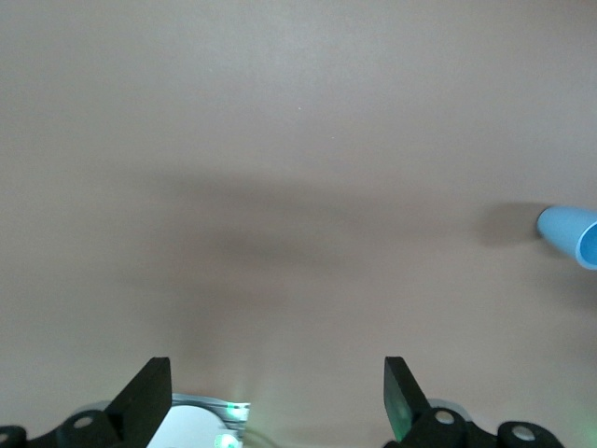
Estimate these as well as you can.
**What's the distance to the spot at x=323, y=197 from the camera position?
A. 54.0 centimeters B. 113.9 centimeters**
A

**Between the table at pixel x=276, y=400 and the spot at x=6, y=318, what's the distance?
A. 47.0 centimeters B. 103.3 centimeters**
A

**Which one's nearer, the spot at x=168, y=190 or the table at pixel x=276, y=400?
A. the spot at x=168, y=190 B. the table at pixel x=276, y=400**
A

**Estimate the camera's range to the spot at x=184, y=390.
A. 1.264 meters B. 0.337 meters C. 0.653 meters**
C

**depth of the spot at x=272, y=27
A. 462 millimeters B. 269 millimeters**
A

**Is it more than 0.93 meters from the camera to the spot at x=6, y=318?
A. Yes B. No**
B

